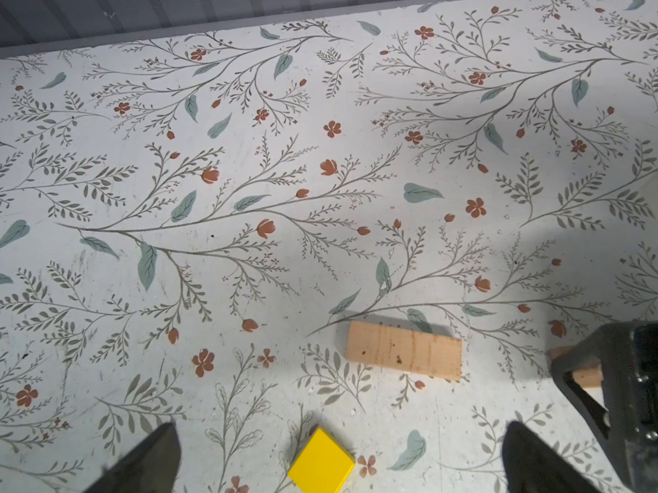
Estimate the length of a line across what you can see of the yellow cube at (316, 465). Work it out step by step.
Physical span ≈ 3.1 cm
Opposite edges: (298, 454), (344, 483)
Span in pixels = √((344 - 298)² + (483 - 454)²) = 54 px
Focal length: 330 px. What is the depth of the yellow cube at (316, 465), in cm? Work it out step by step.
Depth = focal length × physical span / span in pixels = 330 × 3.1 / 54 = 18.9 cm
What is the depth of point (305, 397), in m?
0.224
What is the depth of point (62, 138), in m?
0.317
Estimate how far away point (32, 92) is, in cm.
34.2
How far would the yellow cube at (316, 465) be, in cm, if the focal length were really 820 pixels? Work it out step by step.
Depth = focal length × physical span / span in pixels = 820 × 3.1 / 54 = 47.1 cm
